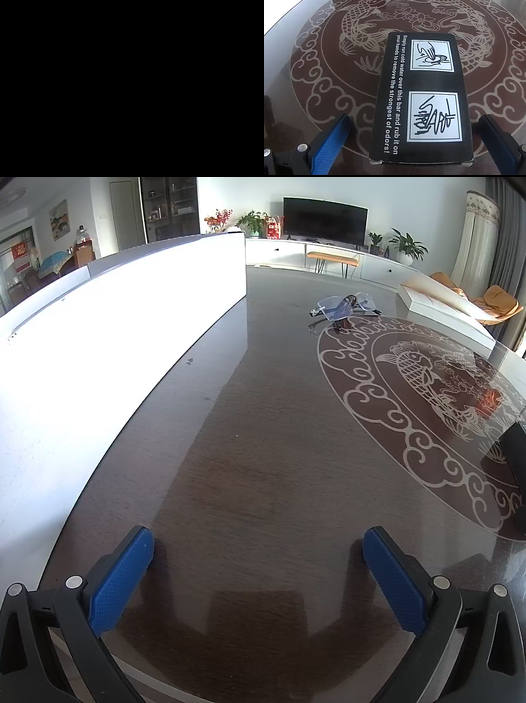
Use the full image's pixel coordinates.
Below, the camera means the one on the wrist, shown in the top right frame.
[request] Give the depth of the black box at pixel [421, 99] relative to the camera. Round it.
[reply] 10cm.
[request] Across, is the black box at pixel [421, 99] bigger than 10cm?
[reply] No.
